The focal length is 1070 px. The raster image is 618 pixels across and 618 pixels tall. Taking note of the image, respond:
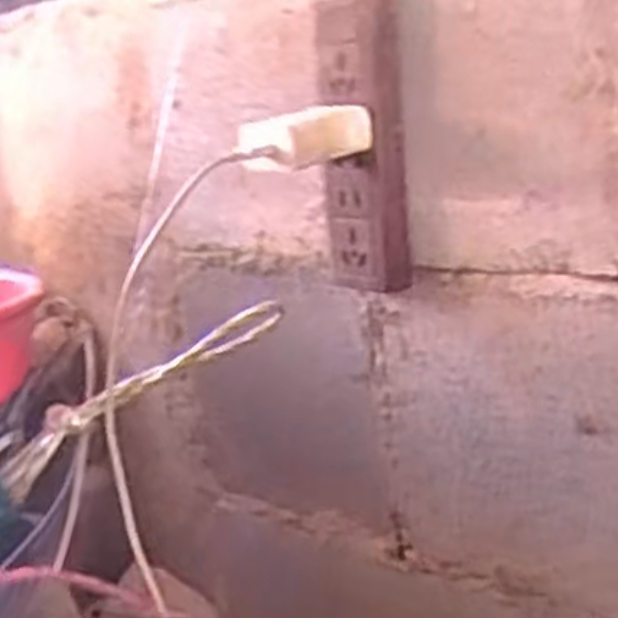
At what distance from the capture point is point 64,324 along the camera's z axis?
105.9 centimetres

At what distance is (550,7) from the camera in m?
0.541

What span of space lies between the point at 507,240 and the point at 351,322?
0.147 metres

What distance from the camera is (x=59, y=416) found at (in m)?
0.582

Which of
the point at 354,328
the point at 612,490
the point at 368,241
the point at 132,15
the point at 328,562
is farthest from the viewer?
the point at 132,15

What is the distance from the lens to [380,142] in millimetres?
621

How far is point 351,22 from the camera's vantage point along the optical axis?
2.029 feet

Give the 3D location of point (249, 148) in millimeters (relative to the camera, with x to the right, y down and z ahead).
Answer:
(-33, -90, 591)

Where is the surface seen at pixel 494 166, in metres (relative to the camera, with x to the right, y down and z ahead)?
(0.103, -0.079, 0.591)

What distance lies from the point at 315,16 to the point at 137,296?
44.1cm

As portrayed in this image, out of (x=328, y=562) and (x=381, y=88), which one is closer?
(x=381, y=88)

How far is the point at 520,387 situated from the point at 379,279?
0.345ft

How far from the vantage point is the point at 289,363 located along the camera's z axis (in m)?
0.758

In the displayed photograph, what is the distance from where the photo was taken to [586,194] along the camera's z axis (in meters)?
0.553

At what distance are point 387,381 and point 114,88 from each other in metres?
0.440

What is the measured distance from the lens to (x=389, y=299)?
0.670 metres

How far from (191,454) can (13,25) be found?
460 millimetres

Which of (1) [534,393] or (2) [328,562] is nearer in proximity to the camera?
(1) [534,393]

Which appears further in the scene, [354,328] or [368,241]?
[354,328]

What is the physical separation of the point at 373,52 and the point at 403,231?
0.351ft

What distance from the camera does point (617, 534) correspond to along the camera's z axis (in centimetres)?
59.1

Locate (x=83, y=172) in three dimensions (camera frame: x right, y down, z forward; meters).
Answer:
(-0.225, -0.136, 1.057)

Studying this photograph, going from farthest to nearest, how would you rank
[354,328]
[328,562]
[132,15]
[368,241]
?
[132,15] → [328,562] → [354,328] → [368,241]
